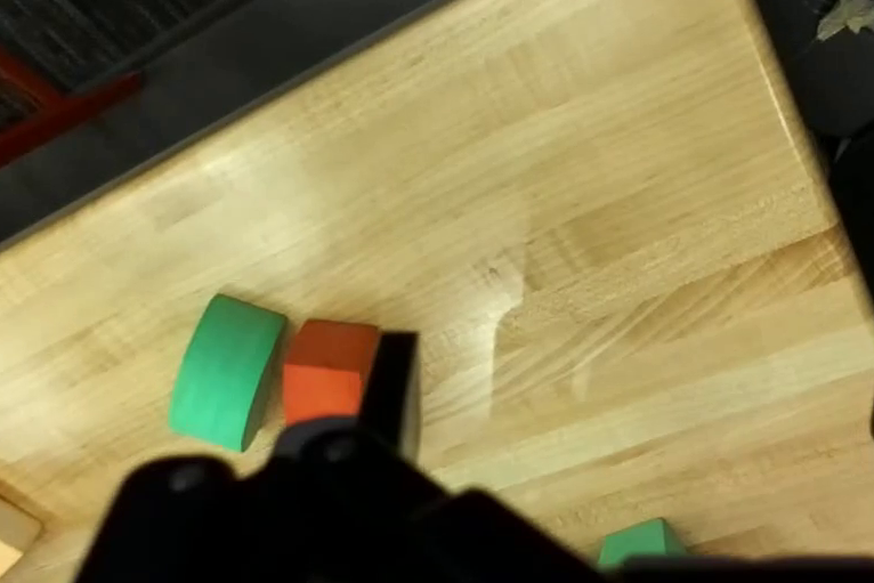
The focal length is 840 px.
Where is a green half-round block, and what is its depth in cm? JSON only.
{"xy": [225, 372], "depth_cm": 38.7}
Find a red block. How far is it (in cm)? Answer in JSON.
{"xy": [331, 349], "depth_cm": 39.0}
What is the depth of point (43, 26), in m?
1.457
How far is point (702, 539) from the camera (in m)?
0.463
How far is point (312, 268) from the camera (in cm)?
39.3
